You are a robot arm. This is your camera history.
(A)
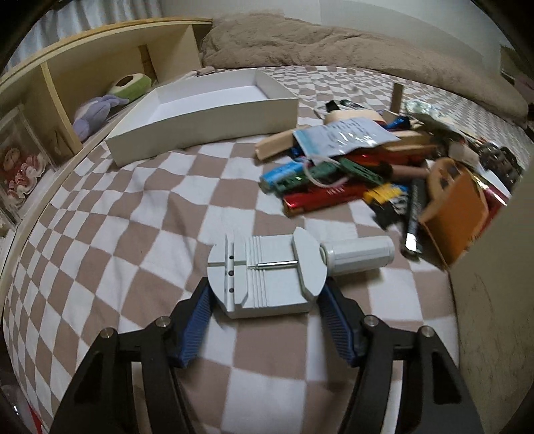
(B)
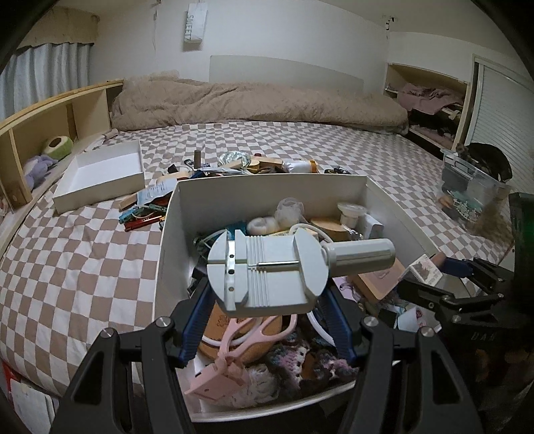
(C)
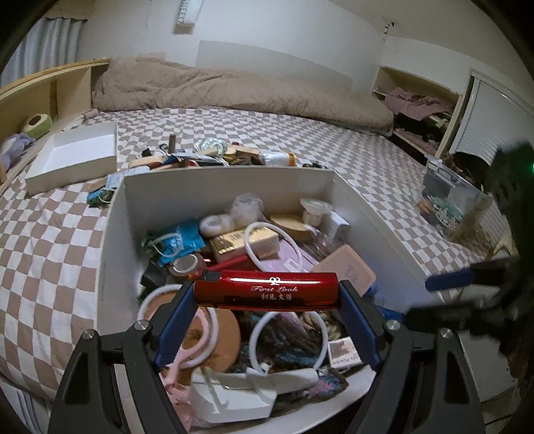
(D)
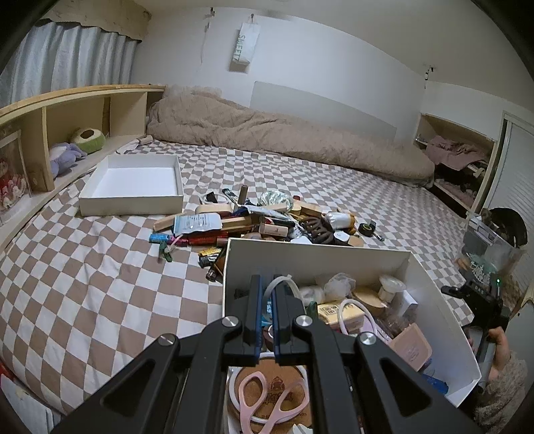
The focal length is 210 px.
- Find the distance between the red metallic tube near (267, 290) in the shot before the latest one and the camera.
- I'd estimate 4.1 inches.
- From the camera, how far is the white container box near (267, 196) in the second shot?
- About 11.7 inches.
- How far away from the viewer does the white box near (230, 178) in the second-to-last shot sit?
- 9.8 inches.
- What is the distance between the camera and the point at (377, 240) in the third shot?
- Roughly 9.8 inches.
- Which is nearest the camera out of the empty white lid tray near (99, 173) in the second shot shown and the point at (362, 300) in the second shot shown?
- The point at (362, 300) in the second shot shown.
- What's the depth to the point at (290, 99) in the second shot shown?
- Its depth is about 38.6 inches.
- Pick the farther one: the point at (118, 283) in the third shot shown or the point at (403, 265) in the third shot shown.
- The point at (403, 265) in the third shot shown, by depth.
